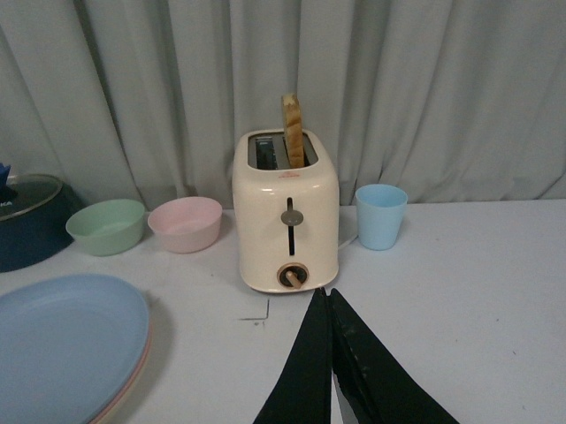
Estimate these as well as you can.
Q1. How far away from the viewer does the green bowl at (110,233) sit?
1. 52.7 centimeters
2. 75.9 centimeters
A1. 1

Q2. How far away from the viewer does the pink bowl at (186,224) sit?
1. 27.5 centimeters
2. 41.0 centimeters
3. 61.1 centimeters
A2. 3

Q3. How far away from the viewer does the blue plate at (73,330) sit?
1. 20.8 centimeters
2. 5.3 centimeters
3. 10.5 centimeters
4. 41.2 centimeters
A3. 4

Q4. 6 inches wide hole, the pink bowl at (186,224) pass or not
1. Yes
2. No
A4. 1

